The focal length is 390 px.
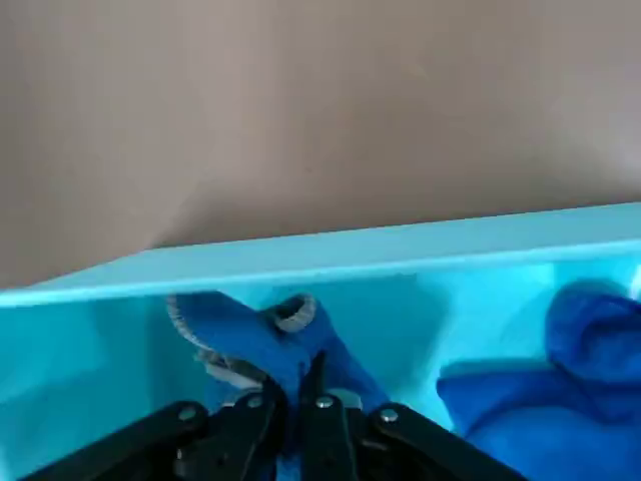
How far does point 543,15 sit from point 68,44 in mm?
240

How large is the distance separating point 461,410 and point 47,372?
18.8 centimetres

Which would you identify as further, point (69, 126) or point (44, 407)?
point (69, 126)

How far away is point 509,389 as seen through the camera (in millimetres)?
195

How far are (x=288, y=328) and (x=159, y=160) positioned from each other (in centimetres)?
13.3

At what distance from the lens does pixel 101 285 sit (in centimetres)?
11.7

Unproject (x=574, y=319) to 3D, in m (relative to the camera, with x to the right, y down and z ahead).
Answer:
(0.124, 0.036, 0.190)

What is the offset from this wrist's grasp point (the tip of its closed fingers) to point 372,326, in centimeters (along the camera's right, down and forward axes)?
(3.6, -0.7, 5.7)

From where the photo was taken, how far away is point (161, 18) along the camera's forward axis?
19.7cm

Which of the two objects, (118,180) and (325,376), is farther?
(118,180)

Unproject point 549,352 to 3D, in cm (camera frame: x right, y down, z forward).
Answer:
(11.8, 5.5, 20.0)

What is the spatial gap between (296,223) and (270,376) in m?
0.108

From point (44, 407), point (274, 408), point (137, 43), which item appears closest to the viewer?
point (274, 408)

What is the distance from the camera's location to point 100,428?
0.169 meters

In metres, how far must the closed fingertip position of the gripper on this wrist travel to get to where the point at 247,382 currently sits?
0.036

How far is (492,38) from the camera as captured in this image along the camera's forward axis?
188 millimetres

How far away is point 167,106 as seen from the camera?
20.7 centimetres

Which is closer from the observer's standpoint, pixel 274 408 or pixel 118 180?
pixel 274 408

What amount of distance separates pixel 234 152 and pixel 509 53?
14.7 centimetres

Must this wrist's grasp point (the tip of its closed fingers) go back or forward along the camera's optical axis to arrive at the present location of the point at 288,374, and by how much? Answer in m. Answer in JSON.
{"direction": "back", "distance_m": 0.034}

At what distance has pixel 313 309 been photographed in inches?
5.82

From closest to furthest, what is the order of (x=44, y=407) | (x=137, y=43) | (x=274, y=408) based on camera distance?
1. (x=274, y=408)
2. (x=44, y=407)
3. (x=137, y=43)

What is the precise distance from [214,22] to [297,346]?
0.167m

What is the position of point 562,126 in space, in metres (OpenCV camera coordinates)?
(0.122, -0.060, 0.195)

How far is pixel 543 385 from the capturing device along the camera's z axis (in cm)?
19.3

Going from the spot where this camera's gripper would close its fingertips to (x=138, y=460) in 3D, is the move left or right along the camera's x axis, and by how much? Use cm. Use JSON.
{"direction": "left", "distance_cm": 3.4}

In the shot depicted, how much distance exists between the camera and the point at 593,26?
184mm
